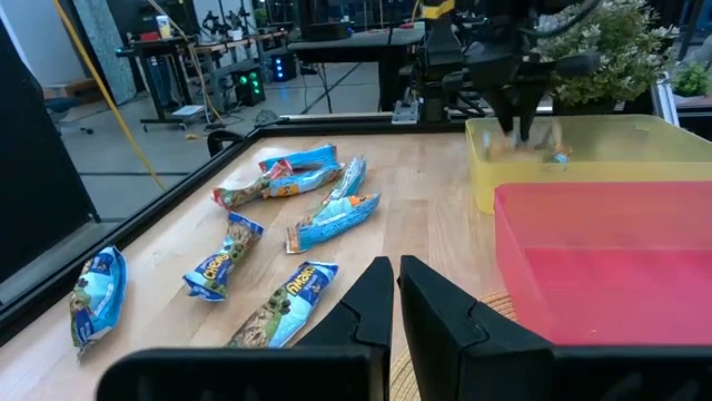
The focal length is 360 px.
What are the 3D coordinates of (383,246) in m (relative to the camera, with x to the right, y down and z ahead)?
(0.026, 0.046, 0.395)

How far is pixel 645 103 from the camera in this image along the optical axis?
59.5cm

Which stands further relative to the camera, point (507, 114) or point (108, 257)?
point (507, 114)

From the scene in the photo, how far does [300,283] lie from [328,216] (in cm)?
11.6

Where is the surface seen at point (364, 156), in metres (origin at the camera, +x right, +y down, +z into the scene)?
(0.009, -0.084, 0.639)

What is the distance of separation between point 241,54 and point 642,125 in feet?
14.258

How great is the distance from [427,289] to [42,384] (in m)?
0.341

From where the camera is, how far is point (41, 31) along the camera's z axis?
3.660 metres

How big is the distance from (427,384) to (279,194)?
1.497 feet

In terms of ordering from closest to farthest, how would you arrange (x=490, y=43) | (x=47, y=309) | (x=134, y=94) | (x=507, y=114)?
1. (x=47, y=309)
2. (x=490, y=43)
3. (x=507, y=114)
4. (x=134, y=94)

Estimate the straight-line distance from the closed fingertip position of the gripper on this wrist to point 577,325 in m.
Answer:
0.245

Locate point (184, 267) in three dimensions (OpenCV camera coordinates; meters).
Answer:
(-0.191, 0.069, 0.390)

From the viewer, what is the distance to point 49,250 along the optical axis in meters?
2.086

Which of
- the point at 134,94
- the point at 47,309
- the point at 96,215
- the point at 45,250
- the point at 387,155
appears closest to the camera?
the point at 47,309

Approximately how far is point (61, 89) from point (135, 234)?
465.4cm

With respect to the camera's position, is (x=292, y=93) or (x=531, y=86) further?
(x=292, y=93)

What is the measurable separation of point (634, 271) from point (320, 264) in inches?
11.34

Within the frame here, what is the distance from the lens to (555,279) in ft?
1.069

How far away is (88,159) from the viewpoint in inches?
128.34

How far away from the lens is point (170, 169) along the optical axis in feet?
9.292

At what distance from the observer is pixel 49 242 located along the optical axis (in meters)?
2.089

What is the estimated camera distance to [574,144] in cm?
53.3

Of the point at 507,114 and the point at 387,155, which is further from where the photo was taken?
the point at 387,155

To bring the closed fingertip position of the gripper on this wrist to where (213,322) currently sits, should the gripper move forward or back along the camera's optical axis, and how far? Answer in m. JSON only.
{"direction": "forward", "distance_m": 0.206}

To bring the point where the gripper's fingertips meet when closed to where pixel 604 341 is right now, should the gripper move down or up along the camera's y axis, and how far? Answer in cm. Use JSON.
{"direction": "down", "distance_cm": 8.2}

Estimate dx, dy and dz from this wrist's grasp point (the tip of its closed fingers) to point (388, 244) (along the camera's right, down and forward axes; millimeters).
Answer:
(23, 25, 287)

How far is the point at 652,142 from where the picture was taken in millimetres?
479
